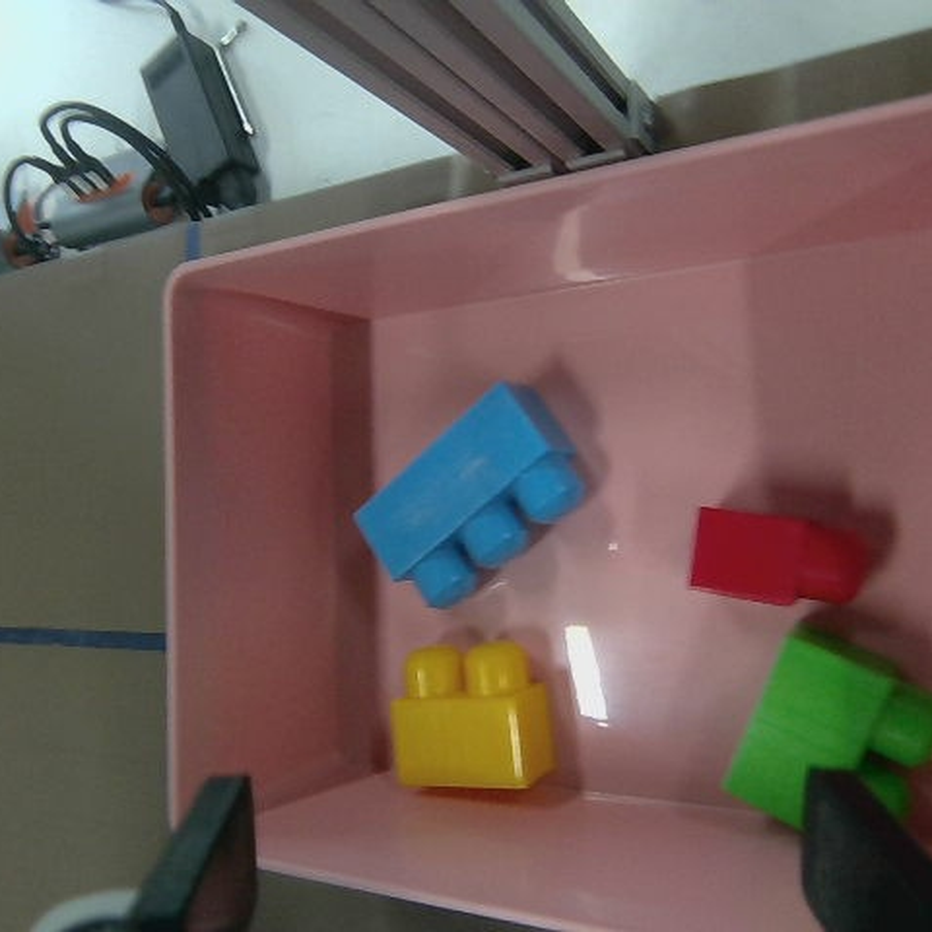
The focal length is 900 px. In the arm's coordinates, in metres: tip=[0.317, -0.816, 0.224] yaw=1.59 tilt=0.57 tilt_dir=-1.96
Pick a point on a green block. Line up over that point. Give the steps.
Green block: pixel (837, 709)
Where the gripper would land: (768, 669)
Offset right in the picture ≈ 0.023 m
Offset up in the picture ≈ -0.012 m
Picture right, in the arm's axes = (cos(yaw), sin(yaw)) = (cos(1.59), sin(1.59)) = (-0.019, 1.000)
Picture up, in the arm's axes = (-sin(yaw), cos(yaw)) = (-1.000, -0.019)
Move = offset right × picture right + offset up × picture up = 0.023 × (-0.019, 1.000) + (-0.012) × (-1.000, -0.019) = (0.012, 0.023) m
New position = tip + move = (0.317, -0.816) + (0.012, 0.023) = (0.329, -0.793) m
Length of the move = √(0.012² + 0.023²) = 0.026 m
Lined up before moving (within 0.02 m)? 0.026 ≥ 0.02, so no
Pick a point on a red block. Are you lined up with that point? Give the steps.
Red block: pixel (760, 558)
Where the gripper would land: (768, 669)
Offset right in the picture ≈ -0.001 m
Offset up in the picture ≈ 0.040 m
Picture right, in the arm's axes = (cos(yaw), sin(yaw)) = (cos(1.59), sin(1.59)) = (-0.019, 1.000)
Picture up, in the arm's axes = (-sin(yaw), cos(yaw)) = (-1.000, -0.019)
Move = offset right × picture right + offset up × picture up = -0.001 × (-0.019, 1.000) + 0.040 × (-1.000, -0.019) = (-0.040, -0.002) m
New position = tip + move = (0.317, -0.816) + (-0.040, -0.002) = (0.277, -0.818) m
Length of the move = √((-0.040)² + (-0.002)²) = 0.040 m
Lined up (within 0.02 m)? 0.040 ≥ 0.02, so no
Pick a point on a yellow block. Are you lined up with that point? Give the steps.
Yellow block: pixel (480, 736)
Where the gripper would land: (768, 669)
Offset right in the picture ≈ -0.123 m
Offset up in the picture ≈ -0.034 m
Picture right, in the arm's axes = (cos(yaw), sin(yaw)) = (cos(1.59), sin(1.59)) = (-0.019, 1.000)
Picture up, in the arm's axes = (-sin(yaw), cos(yaw)) = (-1.000, -0.019)
Move = offset right × picture right + offset up × picture up = -0.123 × (-0.019, 1.000) + (-0.034) × (-1.000, -0.019) = (0.036, -0.122) m
New position = tip + move = (0.317, -0.816) + (0.036, -0.122) = (0.353, -0.938) m
Length of the move = √(0.036² + (-0.122)²) = 0.127 m
Lined up (within 0.02 m)? 0.127 ≥ 0.02, so no
